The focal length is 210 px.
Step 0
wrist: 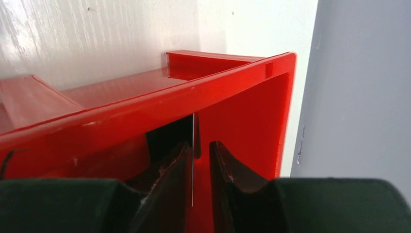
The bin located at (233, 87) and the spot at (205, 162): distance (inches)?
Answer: 4.9
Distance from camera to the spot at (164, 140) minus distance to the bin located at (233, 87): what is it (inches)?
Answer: 2.8
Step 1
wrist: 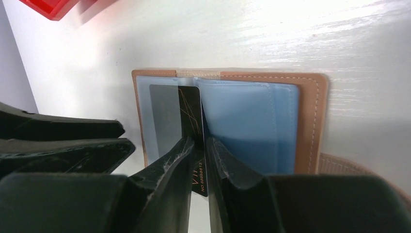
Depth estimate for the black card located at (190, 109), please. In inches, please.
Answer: 5.9
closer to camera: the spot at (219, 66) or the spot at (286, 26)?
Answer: spot at (286, 26)
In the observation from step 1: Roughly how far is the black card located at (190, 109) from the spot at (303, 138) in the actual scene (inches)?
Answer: 3.0
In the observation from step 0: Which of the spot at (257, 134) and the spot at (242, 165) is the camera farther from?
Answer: spot at (257, 134)
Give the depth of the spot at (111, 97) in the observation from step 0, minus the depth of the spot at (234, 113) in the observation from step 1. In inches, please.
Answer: -1.1
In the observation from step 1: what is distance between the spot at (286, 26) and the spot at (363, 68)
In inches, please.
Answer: 1.5
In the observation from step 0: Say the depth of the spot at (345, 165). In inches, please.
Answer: 16.5
